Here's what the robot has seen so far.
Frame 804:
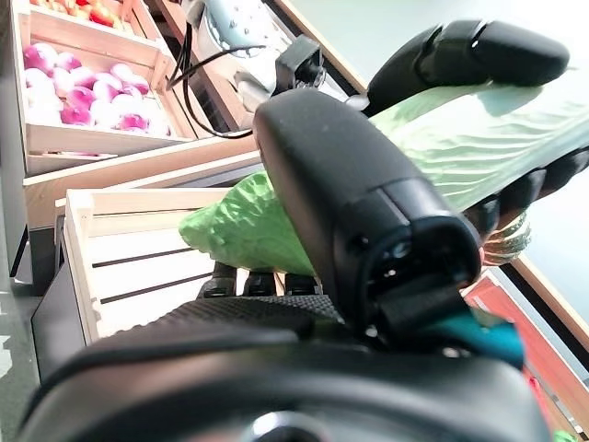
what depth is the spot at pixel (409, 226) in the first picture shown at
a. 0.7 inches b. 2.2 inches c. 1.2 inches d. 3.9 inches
b. 2.2 inches
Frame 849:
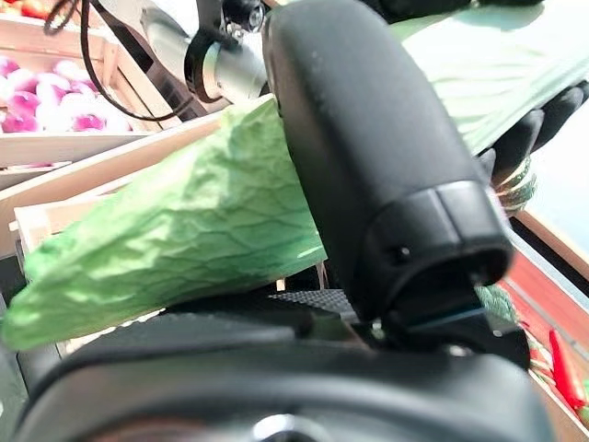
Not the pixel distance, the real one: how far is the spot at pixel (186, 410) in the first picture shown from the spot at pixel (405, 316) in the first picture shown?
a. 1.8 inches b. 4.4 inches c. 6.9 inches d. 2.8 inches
a. 1.8 inches
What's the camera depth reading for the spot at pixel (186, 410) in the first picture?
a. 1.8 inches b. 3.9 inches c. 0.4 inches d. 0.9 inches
a. 1.8 inches
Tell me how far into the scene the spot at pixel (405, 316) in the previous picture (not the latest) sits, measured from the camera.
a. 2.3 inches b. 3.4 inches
a. 2.3 inches
